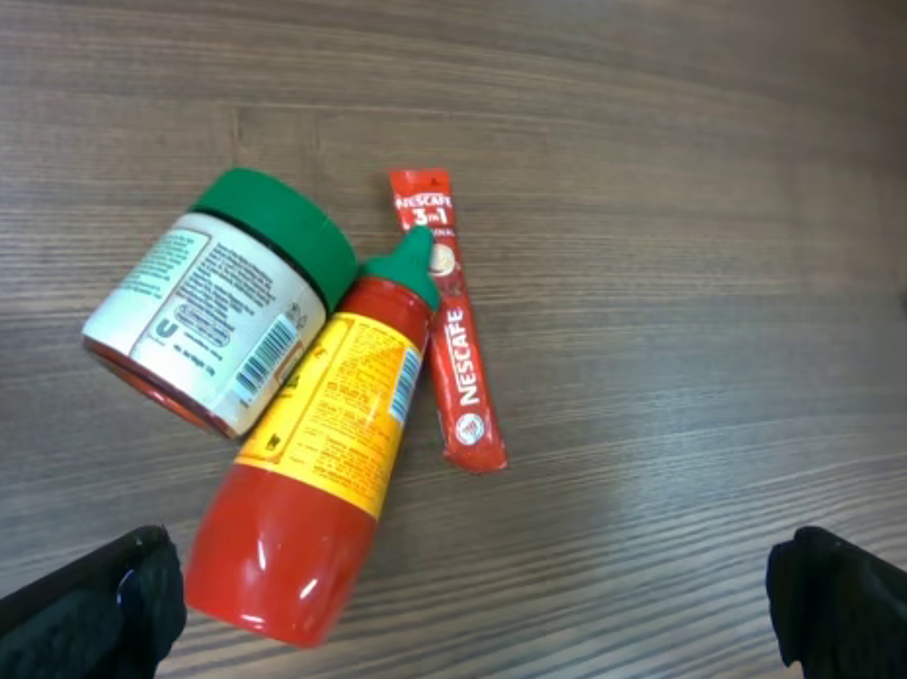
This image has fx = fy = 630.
To stop the red sachet located at (x=420, y=186) from being pushed sideways into the green lid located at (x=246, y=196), which side of the red sachet located at (x=420, y=186) should a stopper go on, right or left, as the camera sees it?
left
If the image were flipped vertically, which would be further left, the green lid or the red sachet located at (x=420, y=186)?
the green lid
If this photo were rotated 180 degrees, which would then sit nearer the top edge, the green lid or the red sauce bottle located at (x=281, y=547)?
the red sauce bottle
If an object sitting exactly at the photo's centre swapped places with the red sauce bottle located at (x=281, y=547), which way would that object move, left or right?
left
